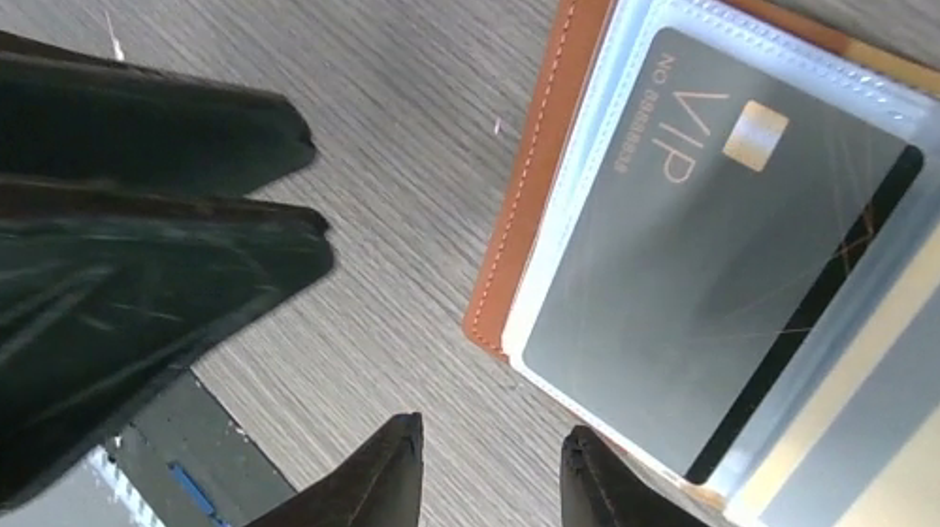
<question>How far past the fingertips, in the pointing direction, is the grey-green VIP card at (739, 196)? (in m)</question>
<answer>0.030</answer>
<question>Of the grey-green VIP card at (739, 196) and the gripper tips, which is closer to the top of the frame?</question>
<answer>the grey-green VIP card at (739, 196)</answer>
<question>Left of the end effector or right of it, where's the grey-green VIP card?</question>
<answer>right</answer>
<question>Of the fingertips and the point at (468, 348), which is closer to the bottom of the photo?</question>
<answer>the fingertips</answer>
